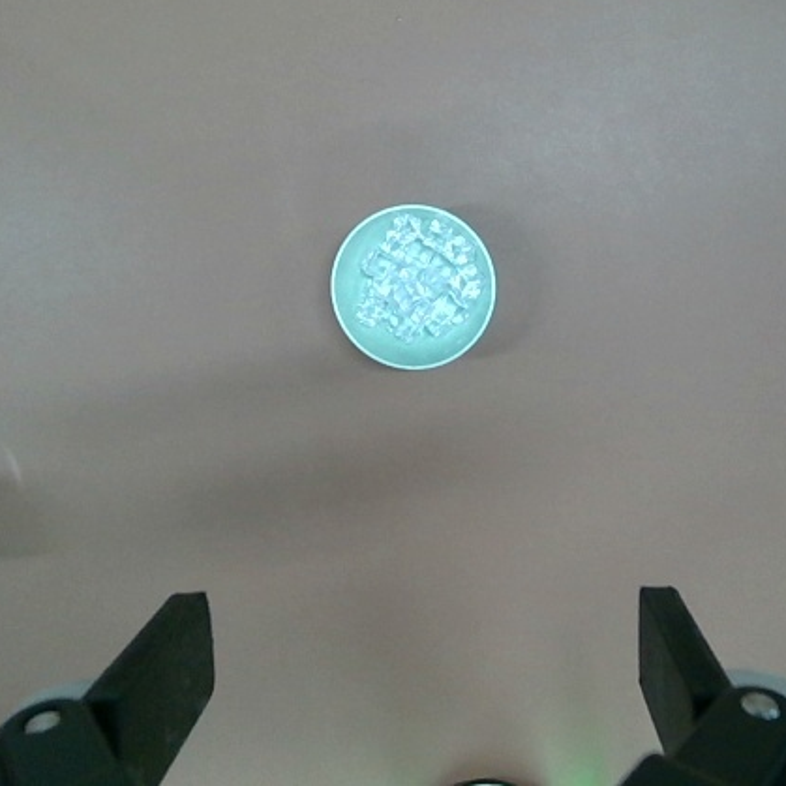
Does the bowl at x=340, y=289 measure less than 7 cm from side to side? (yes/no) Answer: no
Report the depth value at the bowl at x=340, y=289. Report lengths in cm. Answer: 60.0 cm
